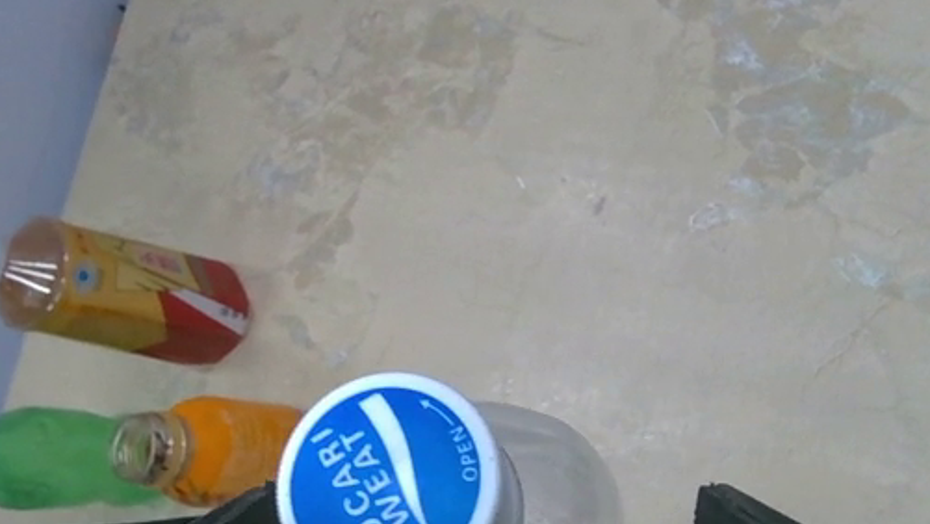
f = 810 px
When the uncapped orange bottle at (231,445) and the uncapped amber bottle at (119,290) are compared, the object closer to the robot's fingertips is the uncapped orange bottle.
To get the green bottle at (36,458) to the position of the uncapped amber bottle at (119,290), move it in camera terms 0.051 m to the right, 0.097 m up and 0.003 m back.
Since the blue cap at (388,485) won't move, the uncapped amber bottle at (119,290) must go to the right in the image to meet it.
